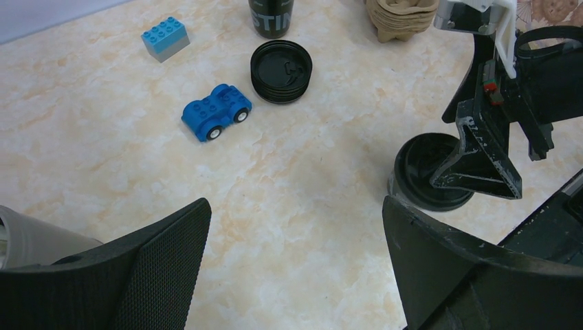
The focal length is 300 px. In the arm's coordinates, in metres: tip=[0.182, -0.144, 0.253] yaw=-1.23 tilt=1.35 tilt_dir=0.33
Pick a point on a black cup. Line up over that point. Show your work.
Black cup: pixel (270, 30)
Where the gripper would land: (289, 272)
Offset right in the picture ≈ -0.037 m
Offset up in the picture ≈ 0.391 m
Picture right, in the arm's axes = (cos(yaw), sin(yaw)) = (cos(-1.23), sin(-1.23)) = (0.334, -0.942)
Picture up, in the arm's axes = (-sin(yaw), cos(yaw)) = (0.942, 0.334)
Move = offset right × picture right + offset up × picture up = -0.037 × (0.334, -0.942) + 0.391 × (0.942, 0.334) = (0.356, 0.165) m
New position = tip + move = (0.182, -0.144) + (0.356, 0.165) = (0.538, 0.021) m
Length of the move = √(0.356² + 0.165²) = 0.392 m
Lined up before the move (within 0.02 m)? 0.392 ≥ 0.02, so no
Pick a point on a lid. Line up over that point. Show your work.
Lid: pixel (280, 58)
Where the gripper would land: (289, 272)
Offset right in the picture ≈ -0.017 m
Offset up in the picture ≈ 0.308 m
Picture right, in the arm's axes = (cos(yaw), sin(yaw)) = (cos(-1.23), sin(-1.23)) = (0.334, -0.942)
Picture up, in the arm's axes = (-sin(yaw), cos(yaw)) = (0.942, 0.334)
Move = offset right × picture right + offset up × picture up = -0.017 × (0.334, -0.942) + 0.308 × (0.942, 0.334) = (0.284, 0.119) m
New position = tip + move = (0.182, -0.144) + (0.284, 0.119) = (0.466, -0.025) m
Length of the move = √(0.284² + 0.119²) = 0.308 m
Lined up before the move (within 0.02 m)? 0.308 ≥ 0.02, so no
